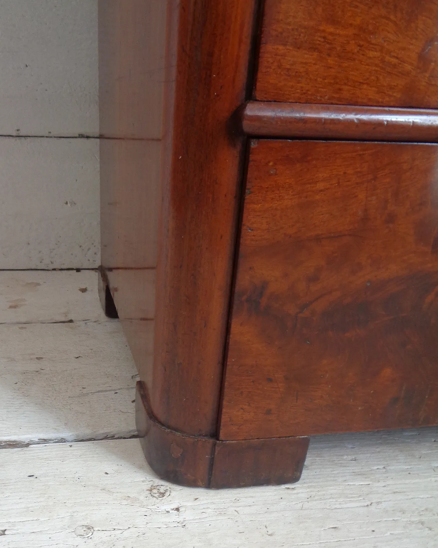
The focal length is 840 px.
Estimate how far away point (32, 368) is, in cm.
81.7
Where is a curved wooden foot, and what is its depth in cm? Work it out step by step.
Location: (216, 455)
Edges: (140, 440), (301, 471)
Size in the image = sqrt((301 - 140)**2 + (471 - 440)**2) = 164 px
Real size ~ 13.0 cm
Depth = focal length * real size / size in the image = 840 * 13.0 / 164 = 66.6 cm
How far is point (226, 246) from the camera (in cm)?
59.9
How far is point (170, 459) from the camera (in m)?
0.661
